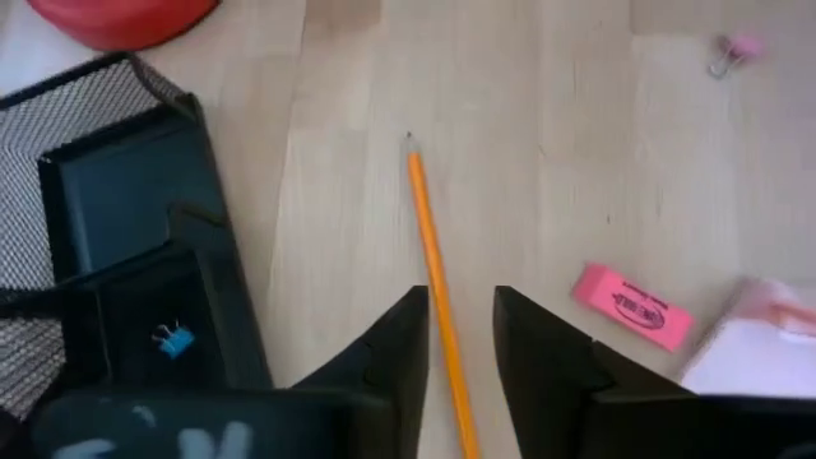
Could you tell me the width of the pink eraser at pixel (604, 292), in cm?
1.8 centimetres
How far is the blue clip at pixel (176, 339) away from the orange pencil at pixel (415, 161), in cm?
15.6 centimetres
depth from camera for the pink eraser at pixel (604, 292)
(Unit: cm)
19.6 centimetres
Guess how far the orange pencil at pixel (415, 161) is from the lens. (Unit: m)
0.224 metres
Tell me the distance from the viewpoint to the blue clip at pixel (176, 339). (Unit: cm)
21.2 centimetres
